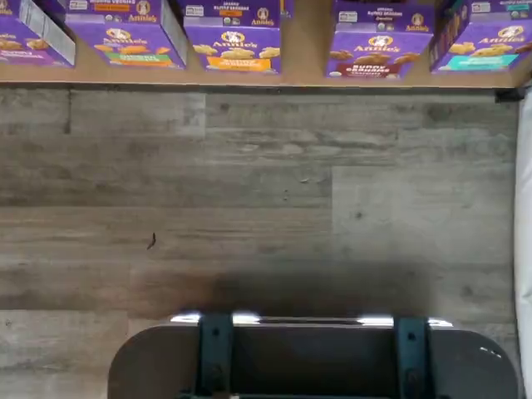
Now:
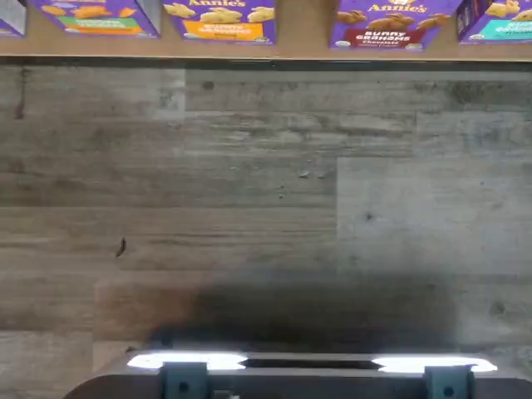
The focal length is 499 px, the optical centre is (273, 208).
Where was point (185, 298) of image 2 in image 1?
[205, 283]
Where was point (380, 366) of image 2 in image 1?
[361, 323]
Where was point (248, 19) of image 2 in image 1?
[259, 56]
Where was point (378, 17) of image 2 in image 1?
[362, 54]
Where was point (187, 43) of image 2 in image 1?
[208, 73]
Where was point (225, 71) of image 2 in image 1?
[239, 94]
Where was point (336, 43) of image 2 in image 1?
[330, 74]
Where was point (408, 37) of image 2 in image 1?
[388, 69]
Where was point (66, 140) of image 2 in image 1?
[106, 151]
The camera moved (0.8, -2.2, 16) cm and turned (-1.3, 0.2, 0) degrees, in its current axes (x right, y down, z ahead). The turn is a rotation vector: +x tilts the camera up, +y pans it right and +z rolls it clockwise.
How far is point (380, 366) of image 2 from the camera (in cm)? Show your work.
Match in image 1: (361, 323)
Lens distortion: small
Without the rotation = (361, 323) rotated by (1.3, -0.2, 0) degrees = (359, 311)
Disparity in y = 311 - 366 = -55 px
Pixels from centre = 311 - 208 = 103 px
Depth = (focal length * move down - pixels from centre * move ahead) / disparity = (499 * (-2.2) - 103 * 16) / (-55) = (-1097.8 - 1648) / (-55) = -2745.8 / (-55) = 49.9 cm
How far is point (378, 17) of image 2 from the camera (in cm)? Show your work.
Match in image 1: (362, 54)
Lens distortion: small
Without the rotation = (362, 54) rotated by (1.3, -0.2, 0) degrees = (361, 42)
Disparity in y = 42 - 17 = 25 px
Pixels from centre = 42 - 208 = -166 px
Depth = (focal length * move down - pixels from centre * move ahead) / disparity = (499 * (-2.2) - (-166) * 16) / 25 = (-1097.8 - (-2656)) / 25 = 1558.2 / 25 = 62.3 cm
